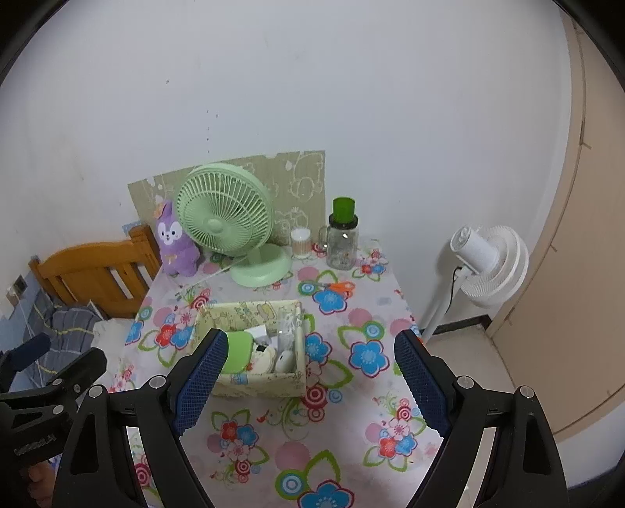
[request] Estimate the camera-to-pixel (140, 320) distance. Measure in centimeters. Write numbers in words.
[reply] Fifty-two centimetres.
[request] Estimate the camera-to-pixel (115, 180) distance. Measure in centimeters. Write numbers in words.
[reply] Fifty-three centimetres.
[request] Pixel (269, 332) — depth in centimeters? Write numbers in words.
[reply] Forty-seven centimetres.
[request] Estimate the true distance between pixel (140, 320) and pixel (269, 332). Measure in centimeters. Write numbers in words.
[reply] Thirty-eight centimetres.
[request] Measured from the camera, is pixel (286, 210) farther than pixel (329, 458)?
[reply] Yes.
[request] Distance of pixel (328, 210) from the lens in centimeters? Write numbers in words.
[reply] Sixty-nine centimetres.
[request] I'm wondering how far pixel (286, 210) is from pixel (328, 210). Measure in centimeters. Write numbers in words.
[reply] Twelve centimetres.
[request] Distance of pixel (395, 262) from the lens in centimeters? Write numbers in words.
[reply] Eighty-five centimetres.
